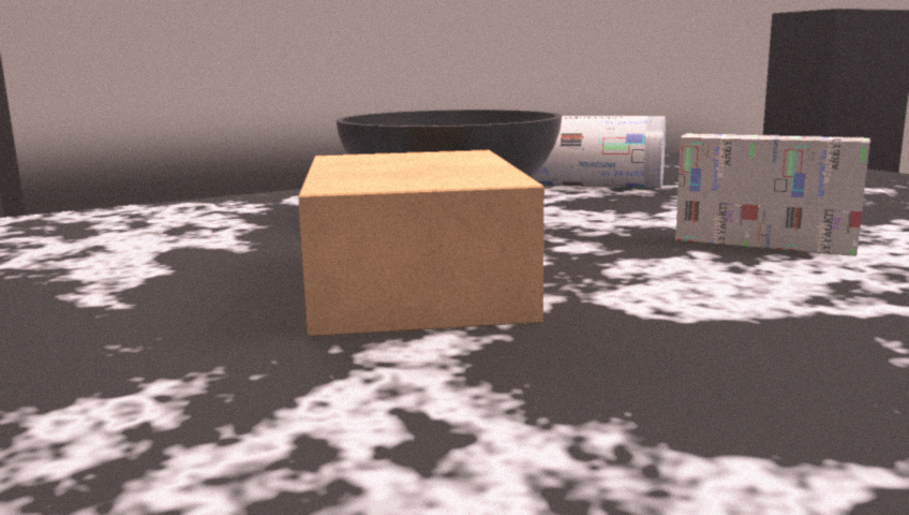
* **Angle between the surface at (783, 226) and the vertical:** 0°
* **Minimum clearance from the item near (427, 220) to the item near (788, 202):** 4.9 in
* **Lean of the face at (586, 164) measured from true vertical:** 15°
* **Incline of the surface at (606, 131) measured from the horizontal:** 49°
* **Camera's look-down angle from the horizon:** 14°
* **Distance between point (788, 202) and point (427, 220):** 10.2 in
